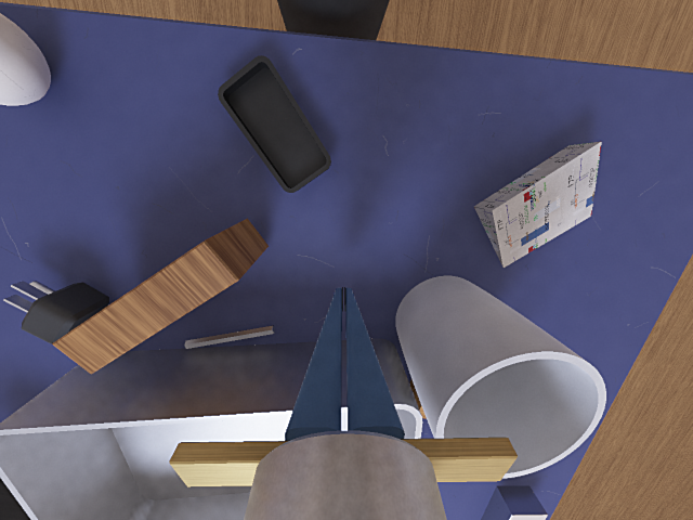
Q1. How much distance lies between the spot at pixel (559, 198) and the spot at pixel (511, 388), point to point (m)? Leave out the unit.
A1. 0.135

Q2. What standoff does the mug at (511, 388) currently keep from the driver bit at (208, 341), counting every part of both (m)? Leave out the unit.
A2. 0.101

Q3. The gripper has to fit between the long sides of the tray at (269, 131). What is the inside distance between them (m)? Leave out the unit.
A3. 0.031

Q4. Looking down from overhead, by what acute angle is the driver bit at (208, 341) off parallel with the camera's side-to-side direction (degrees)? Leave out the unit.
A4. 9

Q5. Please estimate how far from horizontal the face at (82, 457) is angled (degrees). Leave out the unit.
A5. 90

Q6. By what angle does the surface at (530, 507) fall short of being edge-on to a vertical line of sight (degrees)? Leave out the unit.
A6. 0

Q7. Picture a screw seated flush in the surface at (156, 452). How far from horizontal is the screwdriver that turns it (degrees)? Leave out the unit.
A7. 90

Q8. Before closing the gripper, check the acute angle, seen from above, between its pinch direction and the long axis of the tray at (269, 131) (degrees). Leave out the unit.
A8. 57

